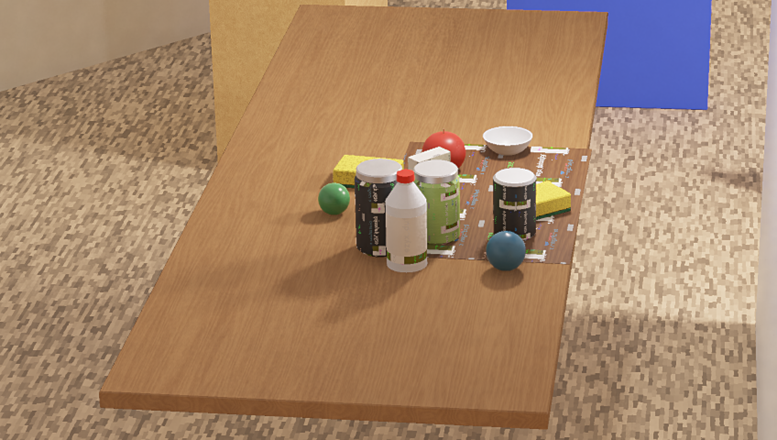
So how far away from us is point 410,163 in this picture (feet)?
around 13.5 feet
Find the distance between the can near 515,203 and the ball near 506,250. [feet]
around 0.4 feet
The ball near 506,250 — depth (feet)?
around 12.6 feet
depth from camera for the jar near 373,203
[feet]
around 12.8 feet
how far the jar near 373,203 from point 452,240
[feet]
around 0.6 feet
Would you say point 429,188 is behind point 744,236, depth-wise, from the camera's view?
no
